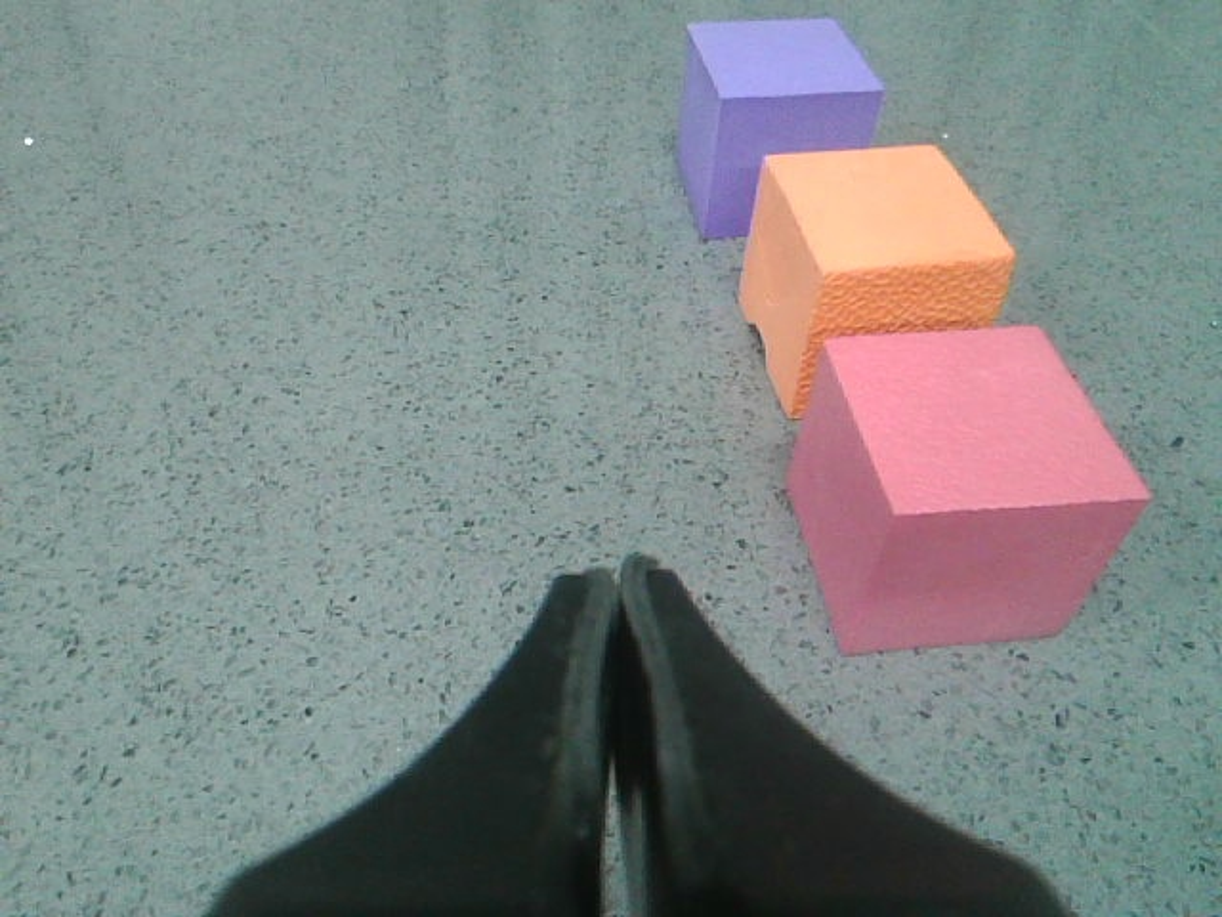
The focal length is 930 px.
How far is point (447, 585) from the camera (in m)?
0.256
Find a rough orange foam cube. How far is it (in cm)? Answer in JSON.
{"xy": [875, 239], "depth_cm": 27.4}
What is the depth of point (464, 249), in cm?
36.3
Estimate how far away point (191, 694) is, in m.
0.232
